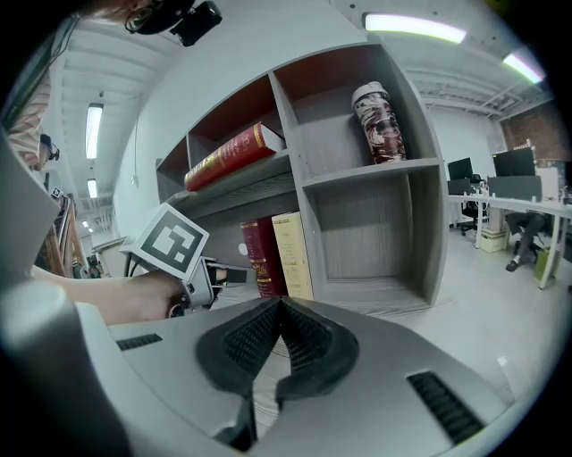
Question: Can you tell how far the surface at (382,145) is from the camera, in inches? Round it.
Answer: I'd estimate 8 in.

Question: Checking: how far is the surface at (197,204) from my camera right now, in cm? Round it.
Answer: Around 50 cm.

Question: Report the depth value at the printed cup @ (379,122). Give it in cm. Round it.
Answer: Roughly 19 cm from the viewpoint.

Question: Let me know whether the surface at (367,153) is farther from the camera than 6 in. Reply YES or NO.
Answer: YES

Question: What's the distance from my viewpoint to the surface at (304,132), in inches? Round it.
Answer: It's 12 in away.

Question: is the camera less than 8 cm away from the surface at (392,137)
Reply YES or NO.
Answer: NO

